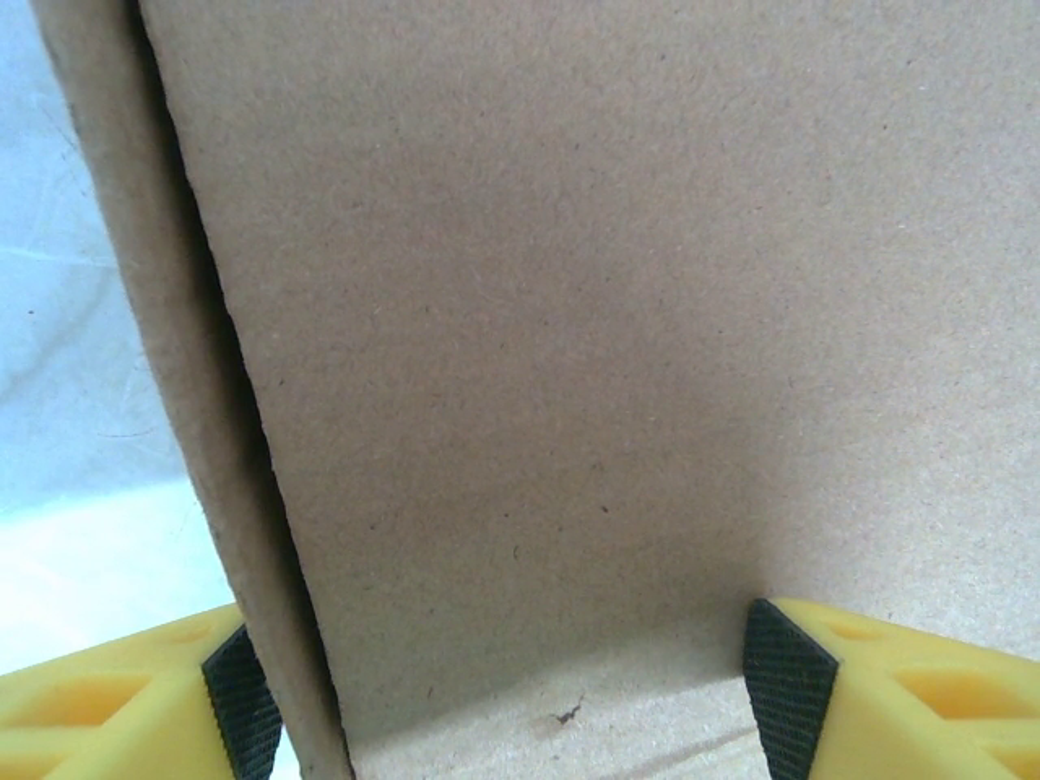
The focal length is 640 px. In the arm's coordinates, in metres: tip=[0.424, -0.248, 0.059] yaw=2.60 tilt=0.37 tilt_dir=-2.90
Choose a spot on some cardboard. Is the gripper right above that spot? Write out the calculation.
Cardboard: at (634, 309)
Going straight down, the gripper lands at: (516, 633)
Error right in the image ≈ 0.010 m
Error up in the image ≈ 0.047 m
Image right, in the arm's axes = (cos(yaw), sin(yaw)) = (cos(2.60), sin(2.60)) = (-0.857, 0.516)
Image up, in the arm's axes = (-sin(yaw), cos(yaw)) = (-0.516, -0.857)
Move = error right × image right + error up × image up = 0.010 × (-0.857, 0.516) + 0.047 × (-0.516, -0.857) = (-0.033, -0.035) m
Goal = tip + move = (0.424, -0.248) + (-0.033, -0.035) = (0.391, -0.283) m
Length of the move = √((-0.033)² + (-0.035)²) = 0.048 m
Lined up (within 0.02 m)? 0.048 ≥ 0.02, so no
